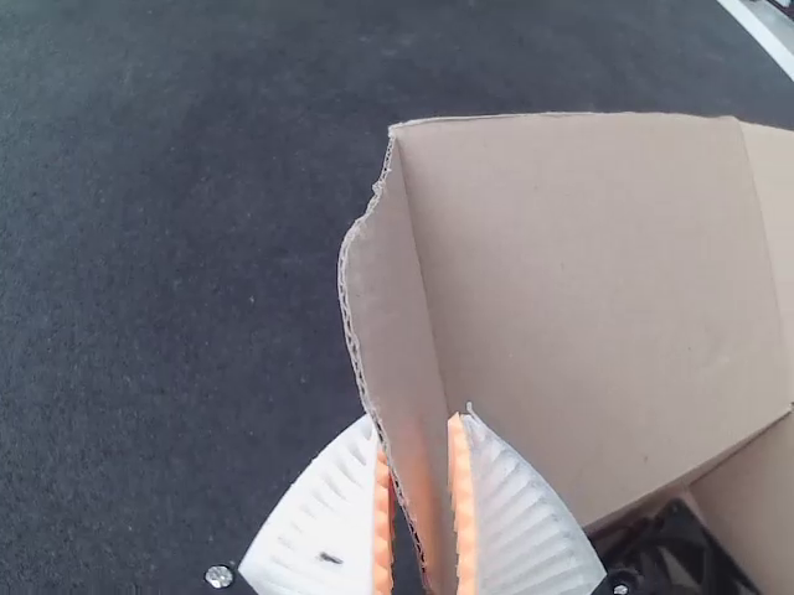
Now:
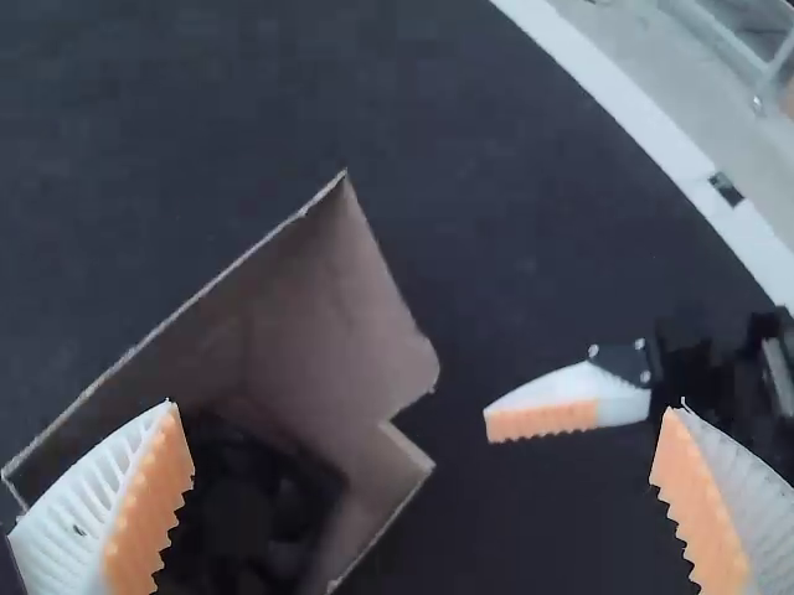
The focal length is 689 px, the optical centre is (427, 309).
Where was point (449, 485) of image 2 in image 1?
out of view
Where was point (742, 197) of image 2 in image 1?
out of view
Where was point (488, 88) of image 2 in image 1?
out of view
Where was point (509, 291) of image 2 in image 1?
out of view
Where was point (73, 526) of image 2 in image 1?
on the gripper
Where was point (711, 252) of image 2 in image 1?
out of view
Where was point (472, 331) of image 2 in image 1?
out of view
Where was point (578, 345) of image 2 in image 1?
out of view
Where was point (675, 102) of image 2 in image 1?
out of view
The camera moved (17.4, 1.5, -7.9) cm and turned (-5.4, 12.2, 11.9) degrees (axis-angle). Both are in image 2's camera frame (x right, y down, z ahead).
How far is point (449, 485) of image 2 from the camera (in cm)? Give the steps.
Match in image 1: out of view, so can't triangulate
Depth ≈ 41.4 cm
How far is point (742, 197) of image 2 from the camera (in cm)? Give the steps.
Match in image 1: out of view, so can't triangulate
Depth ≈ 68.0 cm
